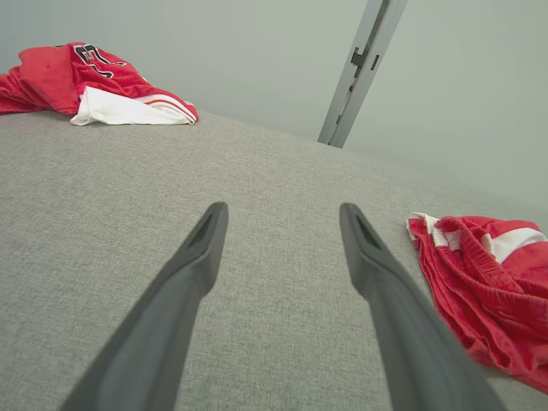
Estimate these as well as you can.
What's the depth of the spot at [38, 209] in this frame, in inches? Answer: Around 8.3 inches.
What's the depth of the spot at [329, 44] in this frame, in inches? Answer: Around 24.7 inches.
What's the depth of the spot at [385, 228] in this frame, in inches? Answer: Around 11.7 inches.
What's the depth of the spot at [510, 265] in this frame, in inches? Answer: Around 9.9 inches.
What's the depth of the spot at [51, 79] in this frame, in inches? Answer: Around 12.0 inches.
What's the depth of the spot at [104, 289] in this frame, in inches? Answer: Around 7.1 inches.
